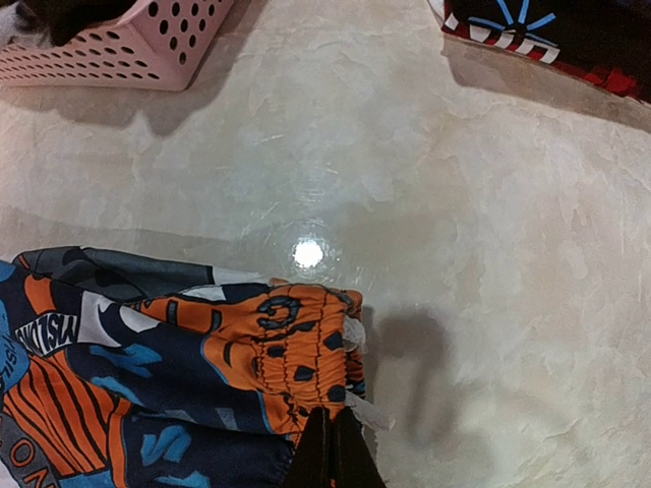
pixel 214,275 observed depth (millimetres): 163
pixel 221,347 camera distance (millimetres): 107
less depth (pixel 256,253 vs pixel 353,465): pixel 353,465
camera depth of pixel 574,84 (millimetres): 188
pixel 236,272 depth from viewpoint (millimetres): 174
